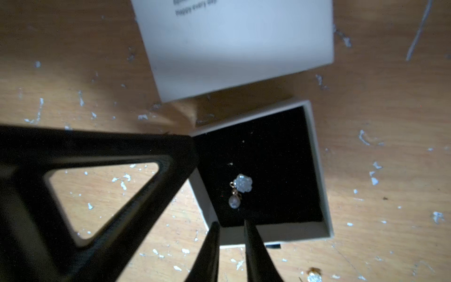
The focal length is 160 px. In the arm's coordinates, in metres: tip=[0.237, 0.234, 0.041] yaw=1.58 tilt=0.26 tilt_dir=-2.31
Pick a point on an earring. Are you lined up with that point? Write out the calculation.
Earring: pixel (242, 188)
Where the gripper would land: (231, 212)
Offset right in the picture ≈ 0.006 m
Offset up in the picture ≈ 0.018 m
Picture right, in the arm's axes = (cos(yaw), sin(yaw)) = (cos(1.58), sin(1.58)) = (-0.009, 1.000)
Picture up, in the arm's axes = (-sin(yaw), cos(yaw)) = (-1.000, -0.009)
Move = offset right · picture right + offset up · picture up = 0.006 · (-0.009, 1.000) + 0.018 · (-1.000, -0.009) = (-0.018, 0.006) m
New position = tip + move = (0.237, 0.234) + (-0.018, 0.006) = (0.219, 0.240) m
Distance to move = √((-0.018)² + 0.006²) = 0.019 m
Lined up (within 0.02 m)? 0.019 < 0.02, so yes
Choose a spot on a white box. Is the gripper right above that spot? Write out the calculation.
White box: pixel (216, 44)
Where the gripper would land: (231, 212)
Offset right in the picture ≈ -0.005 m
Offset up in the picture ≈ 0.093 m
Picture right, in the arm's axes = (cos(yaw), sin(yaw)) = (cos(1.58), sin(1.58)) = (-0.009, 1.000)
Picture up, in the arm's axes = (-sin(yaw), cos(yaw)) = (-1.000, -0.009)
Move = offset right · picture right + offset up · picture up = -0.005 · (-0.009, 1.000) + 0.093 · (-1.000, -0.009) = (-0.093, -0.006) m
New position = tip + move = (0.237, 0.234) + (-0.093, -0.006) = (0.144, 0.228) m
Distance to move = √((-0.093)² + (-0.006)²) = 0.093 m
Lined up (within 0.02 m)? 0.093 ≥ 0.02, so no
